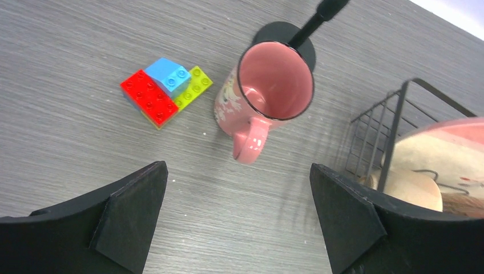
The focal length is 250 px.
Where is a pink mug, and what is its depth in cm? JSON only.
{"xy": [264, 96], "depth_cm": 35.0}
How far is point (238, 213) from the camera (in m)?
0.328
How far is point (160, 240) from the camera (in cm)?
29.3
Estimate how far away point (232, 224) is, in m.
0.323
